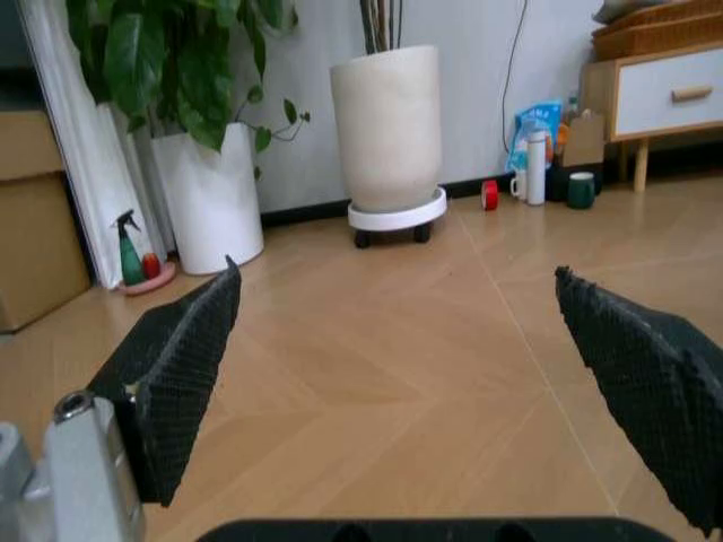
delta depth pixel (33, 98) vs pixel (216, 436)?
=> 85cm.
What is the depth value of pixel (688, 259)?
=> 96cm.
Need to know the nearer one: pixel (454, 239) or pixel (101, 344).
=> Pixel (101, 344).
